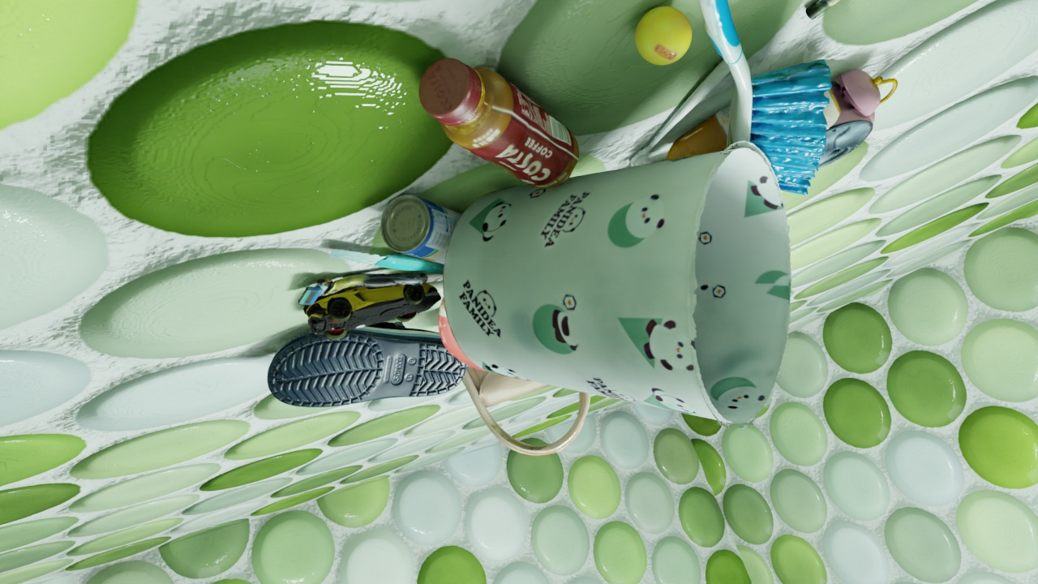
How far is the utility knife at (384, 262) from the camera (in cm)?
79.7
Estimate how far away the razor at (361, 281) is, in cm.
80.2
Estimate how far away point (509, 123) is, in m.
0.531
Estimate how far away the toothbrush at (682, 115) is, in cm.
70.6
